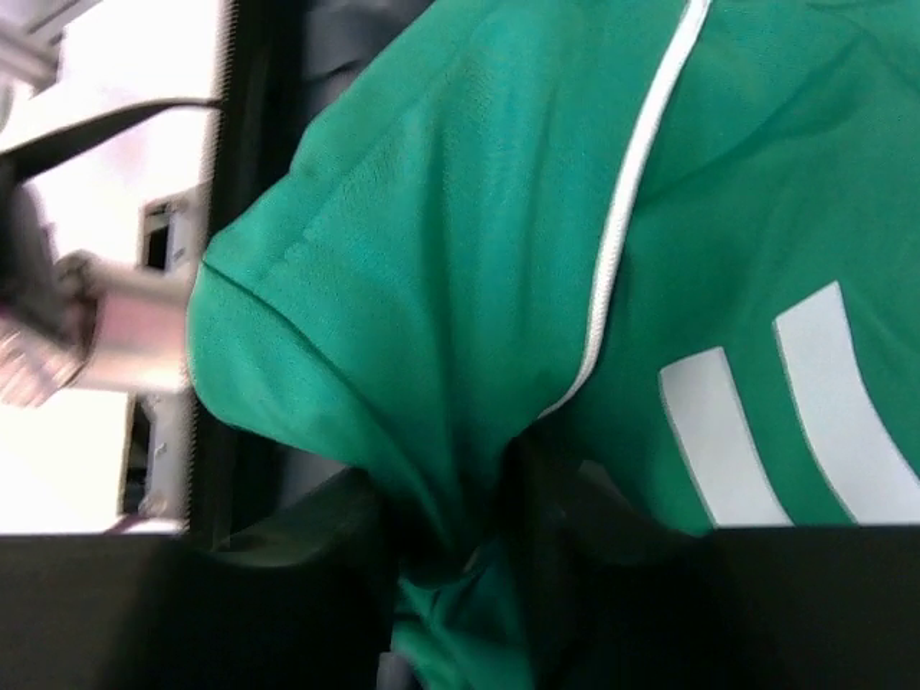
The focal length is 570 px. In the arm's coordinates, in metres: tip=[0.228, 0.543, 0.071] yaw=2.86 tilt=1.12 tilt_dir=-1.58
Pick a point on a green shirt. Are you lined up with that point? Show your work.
Green shirt: at (460, 532)
Where the gripper would land, going straight down: (459, 434)
Error right in the image ≈ 0.013 m
Error up in the image ≈ -0.022 m
Image right, in the arm's axes = (cos(yaw), sin(yaw)) = (cos(2.86), sin(2.86)) = (-0.961, 0.278)
Image up, in the arm's axes = (-sin(yaw), cos(yaw)) = (-0.278, -0.961)
Move = error right × image right + error up × image up = 0.013 × (-0.961, 0.278) + (-0.022) × (-0.278, -0.961) = (-0.006, 0.025) m
Goal = tip + move = (0.228, 0.543) + (-0.006, 0.025) = (0.222, 0.568) m
Distance to move = √((-0.006)² + 0.025²) = 0.026 m
Lined up (within 0.02 m)? 0.026 ≥ 0.02, so no
